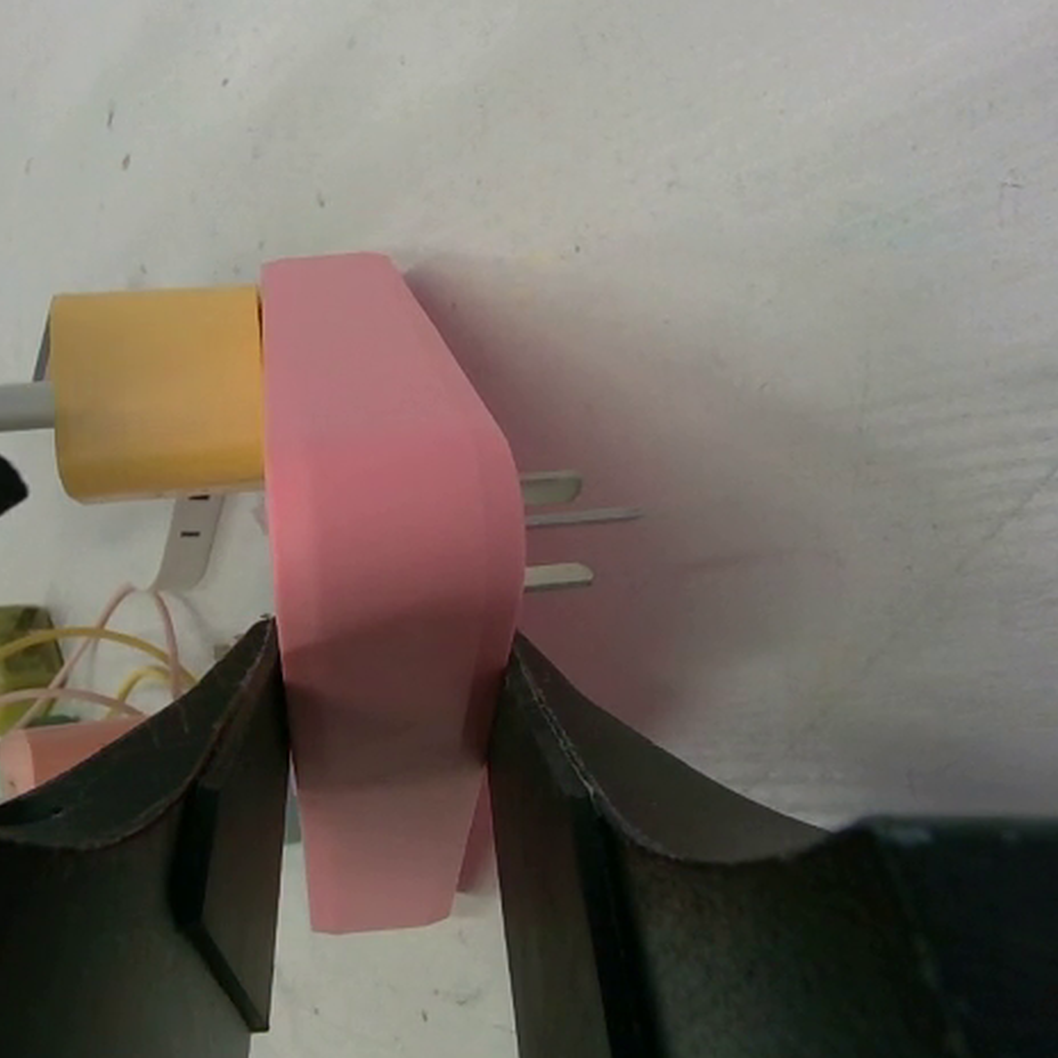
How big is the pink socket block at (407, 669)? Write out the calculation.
Physical size ≈ 13.8 cm
Edge pixels: (374, 257), (428, 923)
Size in the image = √((428 - 374)² + (923 - 257)²) = 668 px
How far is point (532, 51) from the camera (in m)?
0.192
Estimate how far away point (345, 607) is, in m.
0.108
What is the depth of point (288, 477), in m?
0.106
